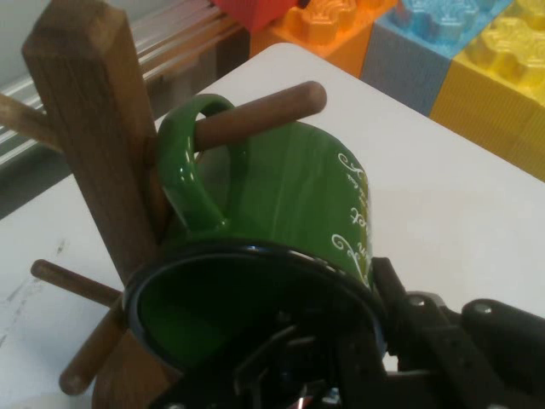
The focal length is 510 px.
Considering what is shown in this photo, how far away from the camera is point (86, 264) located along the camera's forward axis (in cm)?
47.6

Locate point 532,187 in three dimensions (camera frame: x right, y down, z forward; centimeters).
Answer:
(31.0, -1.9, 62.2)

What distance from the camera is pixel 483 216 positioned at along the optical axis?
0.582 metres

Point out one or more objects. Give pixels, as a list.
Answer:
- mug tree [94, 146]
- green mug [290, 213]

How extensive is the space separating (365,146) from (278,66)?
18.3 centimetres

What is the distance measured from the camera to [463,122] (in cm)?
108.1

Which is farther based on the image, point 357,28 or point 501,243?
point 357,28

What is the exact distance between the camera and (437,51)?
1.034 meters

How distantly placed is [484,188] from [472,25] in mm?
625

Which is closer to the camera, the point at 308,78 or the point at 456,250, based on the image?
the point at 456,250

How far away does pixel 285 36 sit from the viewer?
3.214ft

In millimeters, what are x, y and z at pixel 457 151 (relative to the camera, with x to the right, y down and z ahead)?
(232, -66, 651)

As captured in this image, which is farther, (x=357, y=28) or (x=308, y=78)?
(x=357, y=28)

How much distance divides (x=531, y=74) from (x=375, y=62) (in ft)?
1.021

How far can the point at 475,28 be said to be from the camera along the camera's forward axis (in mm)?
1093

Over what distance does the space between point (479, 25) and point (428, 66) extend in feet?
0.533

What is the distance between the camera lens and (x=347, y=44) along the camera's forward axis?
1.024 m

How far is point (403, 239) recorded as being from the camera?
541mm
